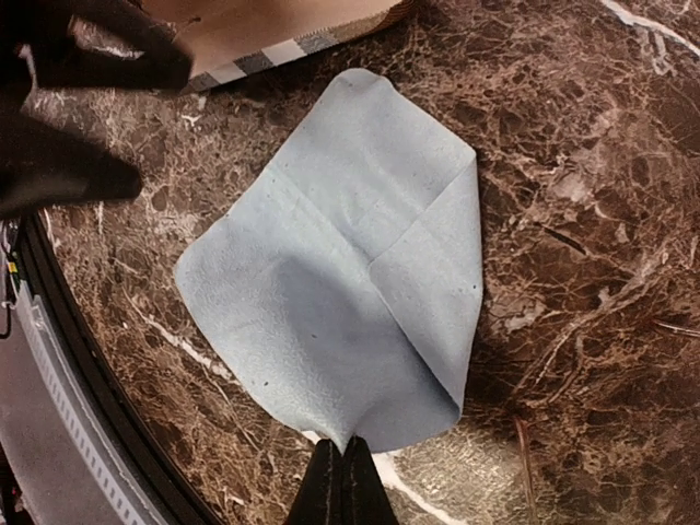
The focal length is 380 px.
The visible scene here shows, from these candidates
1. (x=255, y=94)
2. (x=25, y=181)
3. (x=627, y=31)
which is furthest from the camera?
(x=255, y=94)

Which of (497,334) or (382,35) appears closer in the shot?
(497,334)

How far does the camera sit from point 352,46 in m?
0.15

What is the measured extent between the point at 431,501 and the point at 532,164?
0.14 meters

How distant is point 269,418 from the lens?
0.17 meters

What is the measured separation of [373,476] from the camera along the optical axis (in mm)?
73

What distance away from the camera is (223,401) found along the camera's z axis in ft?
0.59

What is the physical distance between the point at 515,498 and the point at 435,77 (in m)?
0.17

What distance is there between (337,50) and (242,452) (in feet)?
0.67

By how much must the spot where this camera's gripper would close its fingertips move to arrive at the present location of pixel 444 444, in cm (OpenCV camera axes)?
(4.0, 1.8, 3.7)

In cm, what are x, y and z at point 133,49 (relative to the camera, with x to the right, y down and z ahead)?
(-7.3, -7.6, 10.4)

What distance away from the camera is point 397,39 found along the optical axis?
5.66 inches

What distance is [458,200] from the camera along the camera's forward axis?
0.13 metres

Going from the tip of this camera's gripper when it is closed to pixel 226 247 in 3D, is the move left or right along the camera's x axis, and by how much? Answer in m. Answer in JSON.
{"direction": "left", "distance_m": 0.054}

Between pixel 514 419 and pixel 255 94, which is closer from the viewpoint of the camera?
pixel 514 419

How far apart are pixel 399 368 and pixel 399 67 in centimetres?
12.1

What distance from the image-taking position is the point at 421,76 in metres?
0.14

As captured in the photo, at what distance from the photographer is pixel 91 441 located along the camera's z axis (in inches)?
9.61

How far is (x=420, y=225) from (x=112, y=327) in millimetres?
219

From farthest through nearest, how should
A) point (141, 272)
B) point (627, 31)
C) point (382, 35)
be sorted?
point (141, 272)
point (382, 35)
point (627, 31)

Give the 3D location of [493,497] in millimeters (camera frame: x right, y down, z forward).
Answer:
(61, 92, 120)

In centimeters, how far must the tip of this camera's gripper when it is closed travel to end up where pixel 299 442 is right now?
7.4

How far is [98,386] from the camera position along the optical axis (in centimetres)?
24.0

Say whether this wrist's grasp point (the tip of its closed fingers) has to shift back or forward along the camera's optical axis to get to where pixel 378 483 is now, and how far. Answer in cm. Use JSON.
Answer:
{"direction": "back", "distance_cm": 2.4}

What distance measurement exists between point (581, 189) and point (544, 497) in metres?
0.12

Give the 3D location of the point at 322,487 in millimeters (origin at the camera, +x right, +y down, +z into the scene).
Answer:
(-4, 47, 69)
